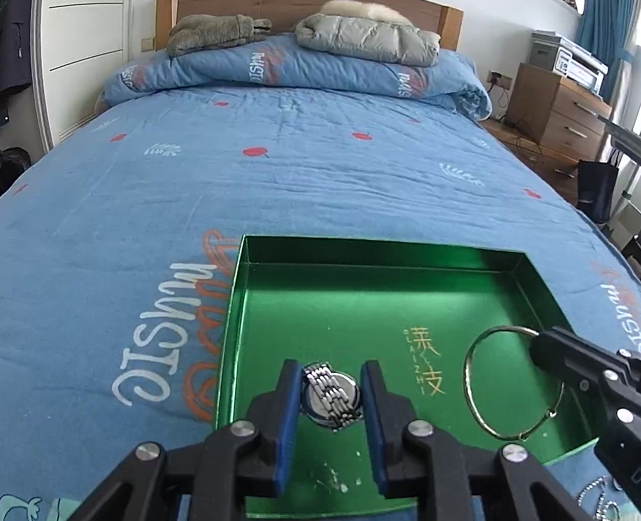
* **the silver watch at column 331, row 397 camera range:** 0.115 m
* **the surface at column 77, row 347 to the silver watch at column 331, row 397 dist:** 0.229 m
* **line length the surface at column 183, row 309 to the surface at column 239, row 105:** 0.736 m
